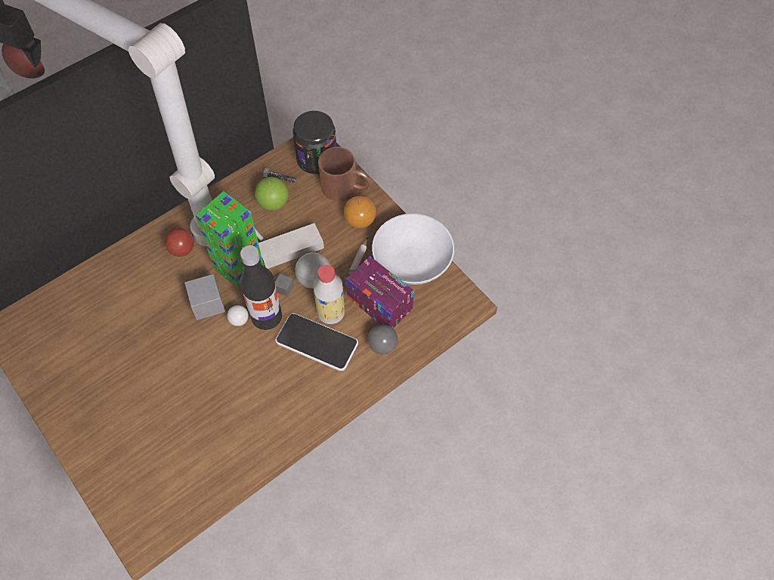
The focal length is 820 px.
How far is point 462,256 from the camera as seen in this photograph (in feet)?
8.356

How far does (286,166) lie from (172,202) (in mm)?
484

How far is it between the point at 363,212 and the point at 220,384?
1.430 ft

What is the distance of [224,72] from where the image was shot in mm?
1885

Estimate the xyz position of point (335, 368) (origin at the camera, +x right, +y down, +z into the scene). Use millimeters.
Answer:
(-96, 145, 1518)

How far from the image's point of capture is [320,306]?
1.517 metres

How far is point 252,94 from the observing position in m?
2.005

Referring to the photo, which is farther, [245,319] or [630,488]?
[630,488]

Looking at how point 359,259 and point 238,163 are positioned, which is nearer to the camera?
point 359,259

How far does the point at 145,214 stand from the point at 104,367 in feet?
2.106

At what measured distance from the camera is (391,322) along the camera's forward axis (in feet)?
5.029

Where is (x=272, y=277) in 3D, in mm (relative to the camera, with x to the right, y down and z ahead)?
(-203, -22, 1454)

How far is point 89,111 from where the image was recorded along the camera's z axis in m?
1.711

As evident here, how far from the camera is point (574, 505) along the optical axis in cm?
217.1

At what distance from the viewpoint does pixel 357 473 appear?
2.211m

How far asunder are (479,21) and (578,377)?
1.446 metres

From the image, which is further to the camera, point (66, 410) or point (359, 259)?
point (359, 259)
